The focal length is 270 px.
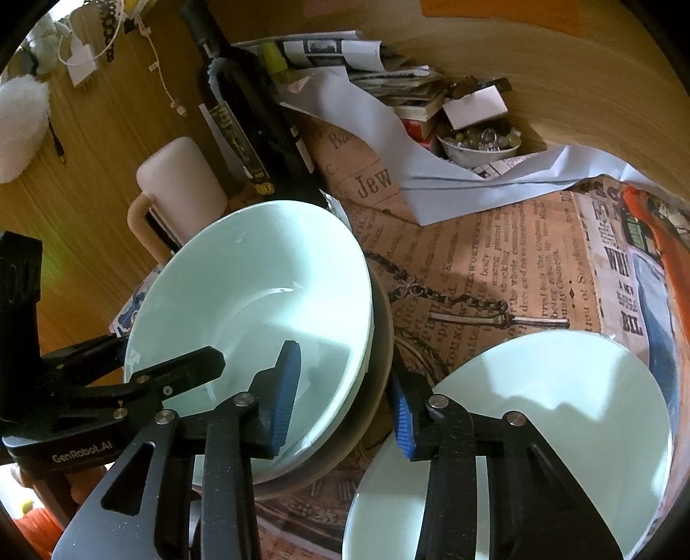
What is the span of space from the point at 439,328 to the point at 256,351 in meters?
0.118

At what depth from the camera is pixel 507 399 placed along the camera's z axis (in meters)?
0.105

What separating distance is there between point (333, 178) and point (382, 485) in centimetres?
26.4

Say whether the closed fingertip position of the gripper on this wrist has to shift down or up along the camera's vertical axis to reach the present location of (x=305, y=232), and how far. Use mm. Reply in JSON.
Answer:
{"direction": "up", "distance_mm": 65}

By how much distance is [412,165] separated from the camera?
0.845ft

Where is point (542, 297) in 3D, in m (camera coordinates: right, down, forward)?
(0.151, 0.008, 0.153)

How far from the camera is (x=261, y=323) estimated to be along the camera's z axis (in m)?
0.159

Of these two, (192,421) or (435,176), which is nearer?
(192,421)

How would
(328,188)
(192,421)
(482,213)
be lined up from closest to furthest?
(192,421) → (482,213) → (328,188)

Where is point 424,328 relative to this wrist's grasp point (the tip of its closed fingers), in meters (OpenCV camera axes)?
(0.058, -0.009, 0.042)

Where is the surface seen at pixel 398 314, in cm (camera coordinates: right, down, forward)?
(4.4, 1.9, 18.2)

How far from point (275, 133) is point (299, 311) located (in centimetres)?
17.6

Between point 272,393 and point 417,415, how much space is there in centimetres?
4.7

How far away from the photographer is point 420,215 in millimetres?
235

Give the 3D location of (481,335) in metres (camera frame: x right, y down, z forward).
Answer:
(0.096, 0.032, 0.155)

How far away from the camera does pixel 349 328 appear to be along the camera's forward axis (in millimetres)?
130

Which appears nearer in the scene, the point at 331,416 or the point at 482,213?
the point at 331,416

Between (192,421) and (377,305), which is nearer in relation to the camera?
(192,421)

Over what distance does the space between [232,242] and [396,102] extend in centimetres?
21.9

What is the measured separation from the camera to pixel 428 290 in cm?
18.8

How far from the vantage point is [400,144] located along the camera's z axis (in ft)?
0.807

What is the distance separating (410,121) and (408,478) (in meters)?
0.303

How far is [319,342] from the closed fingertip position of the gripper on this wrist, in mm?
15

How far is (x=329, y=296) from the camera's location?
0.469 feet

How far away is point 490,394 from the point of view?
4.19 inches

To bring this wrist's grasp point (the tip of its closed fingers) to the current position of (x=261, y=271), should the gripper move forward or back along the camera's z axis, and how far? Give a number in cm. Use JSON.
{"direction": "forward", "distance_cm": 3.3}

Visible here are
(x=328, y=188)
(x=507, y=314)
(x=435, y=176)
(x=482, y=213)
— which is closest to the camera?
(x=507, y=314)
